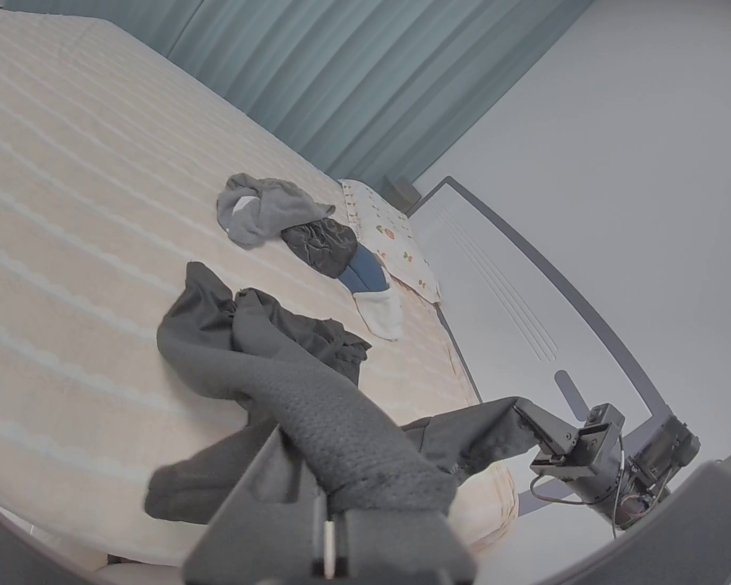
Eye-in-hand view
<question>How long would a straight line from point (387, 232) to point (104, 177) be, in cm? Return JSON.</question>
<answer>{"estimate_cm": 85.6}</answer>
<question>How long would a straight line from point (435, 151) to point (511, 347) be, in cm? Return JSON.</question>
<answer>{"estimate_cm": 137.4}</answer>
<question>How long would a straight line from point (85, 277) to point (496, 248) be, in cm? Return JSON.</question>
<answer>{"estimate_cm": 118.0}</answer>
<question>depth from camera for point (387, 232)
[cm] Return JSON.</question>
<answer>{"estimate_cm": 98.9}</answer>
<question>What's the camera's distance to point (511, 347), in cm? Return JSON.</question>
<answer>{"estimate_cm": 83.0}</answer>
